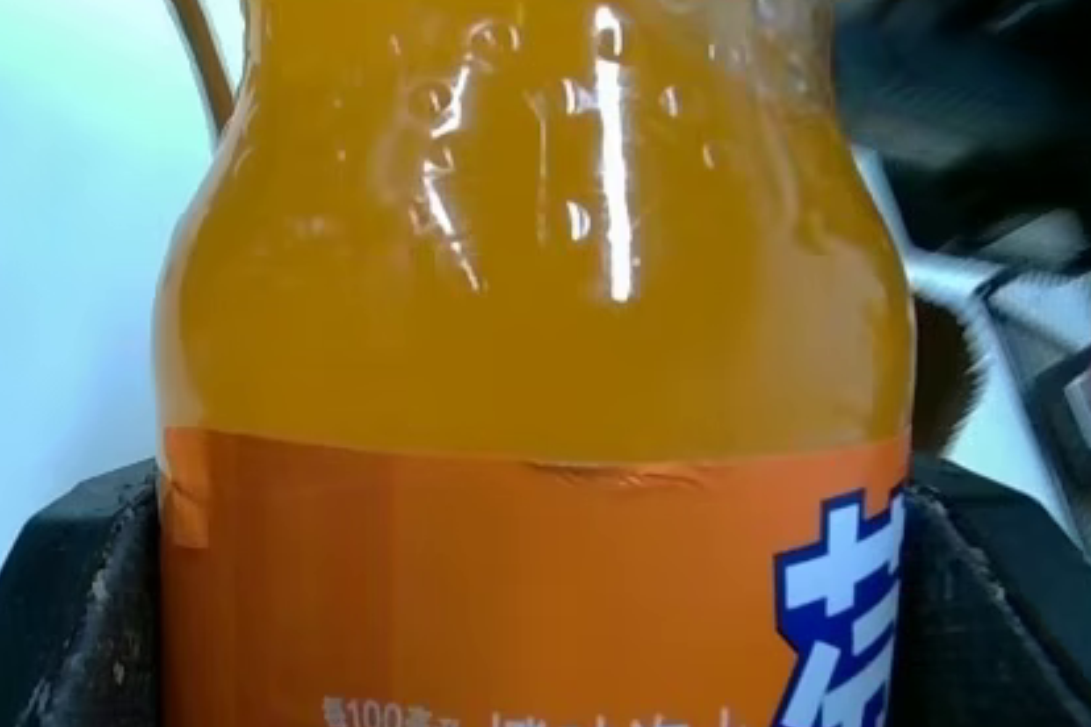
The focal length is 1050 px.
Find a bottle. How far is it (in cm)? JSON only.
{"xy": [533, 309], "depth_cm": 6.4}
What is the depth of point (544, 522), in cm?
6.2
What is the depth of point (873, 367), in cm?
7.0
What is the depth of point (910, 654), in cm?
7.6
